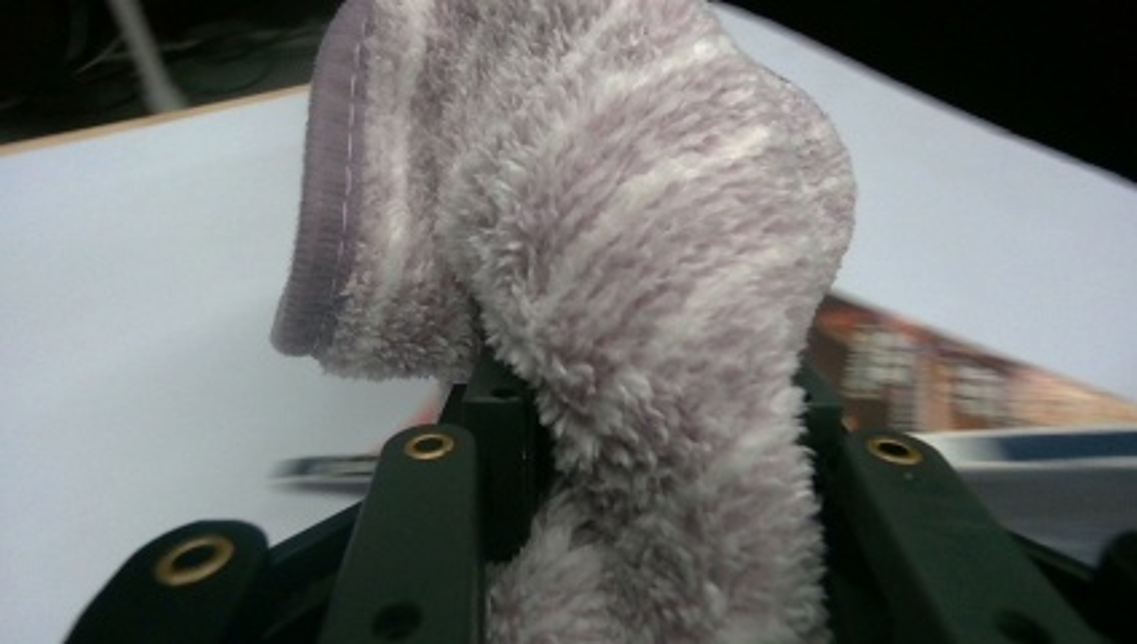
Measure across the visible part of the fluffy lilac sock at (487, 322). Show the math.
Actual size ≈ 8.5 cm
Edge pixels: (274, 322), (808, 322)
Apparent size = 808 − 274 = 534 px
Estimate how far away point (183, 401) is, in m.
0.19
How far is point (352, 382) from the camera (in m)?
0.20
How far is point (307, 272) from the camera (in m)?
0.09
